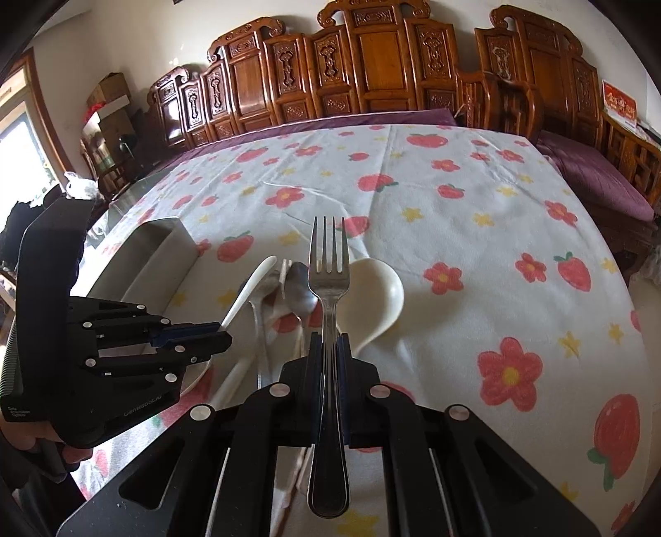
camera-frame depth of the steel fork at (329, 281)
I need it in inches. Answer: 6.1 inches.
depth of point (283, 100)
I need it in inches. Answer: 41.2 inches.
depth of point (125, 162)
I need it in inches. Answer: 48.9 inches.
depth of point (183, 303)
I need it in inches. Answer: 9.6 inches.
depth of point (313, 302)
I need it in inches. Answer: 8.0 inches.
